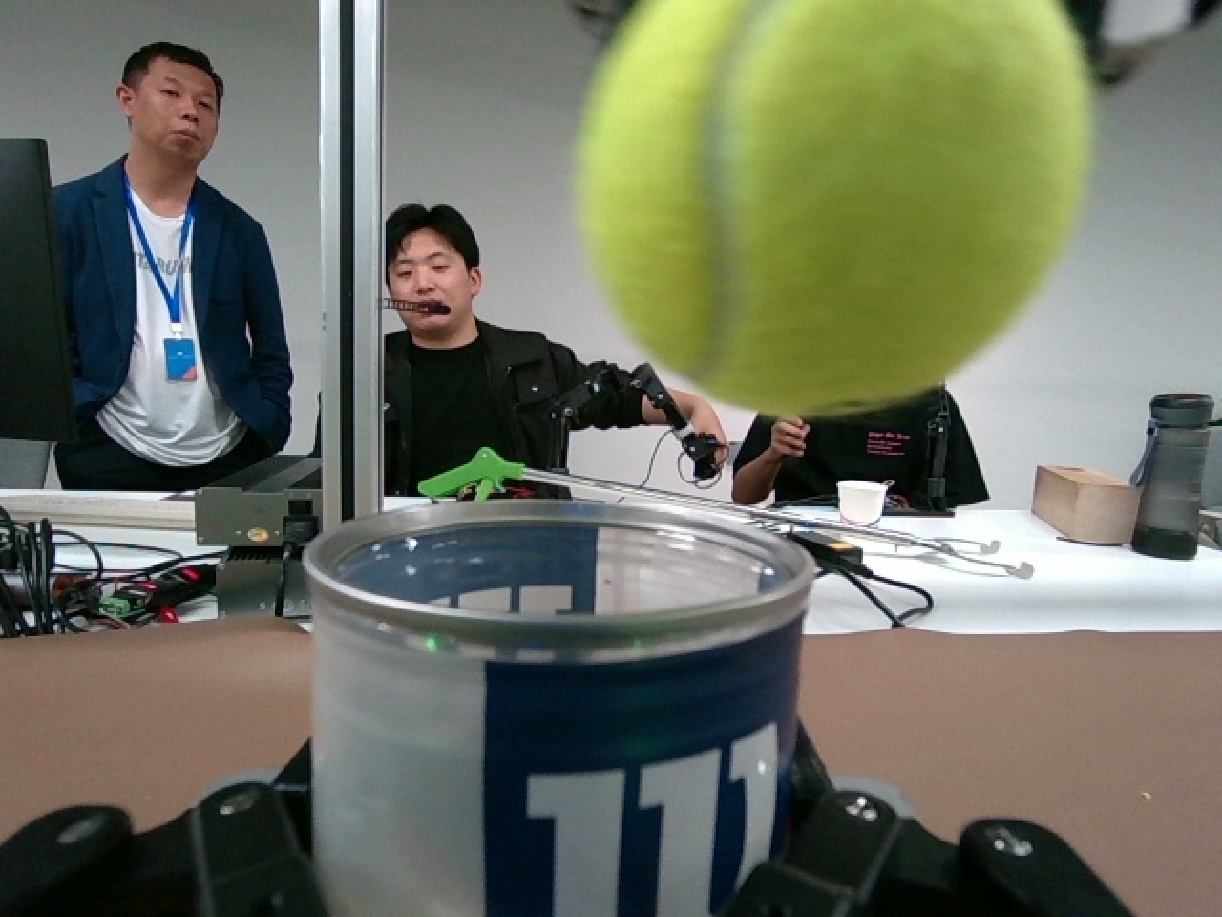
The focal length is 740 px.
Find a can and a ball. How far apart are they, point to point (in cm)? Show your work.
Can: at (558, 736), depth: about 8.9 cm
Ball: at (835, 193), depth: about 17.4 cm
Difference in the image plane: about 11.3 cm
Depth difference = 17.4 - 8.9 = 8.5 cm
Total distance = sqrt(difference in the image plane^2 + depth difference^2) = sqrt(11.3^2 + 8.5^2) = 14.1 cm
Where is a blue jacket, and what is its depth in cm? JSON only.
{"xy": [233, 302], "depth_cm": 159.3}
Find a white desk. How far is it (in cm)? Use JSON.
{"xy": [1070, 581], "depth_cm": 93.1}
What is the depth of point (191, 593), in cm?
73.3
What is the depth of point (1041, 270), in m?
0.200
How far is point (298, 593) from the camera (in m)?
0.675
